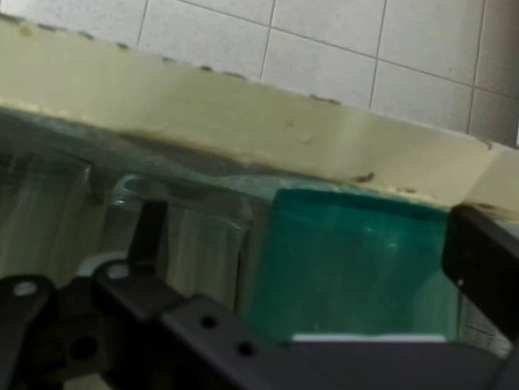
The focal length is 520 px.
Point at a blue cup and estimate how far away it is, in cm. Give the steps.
Location: (359, 261)
Edges: (257, 264), (440, 264)
Span in the image = 440 − 257 = 183 px
True span ≈ 5.9 cm
Distance = focal length × true span ÷ span in the image = 520 × 5.9 ÷ 183 = 16.8 cm
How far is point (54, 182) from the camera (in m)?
0.232
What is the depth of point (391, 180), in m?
0.143
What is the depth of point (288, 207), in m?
0.175
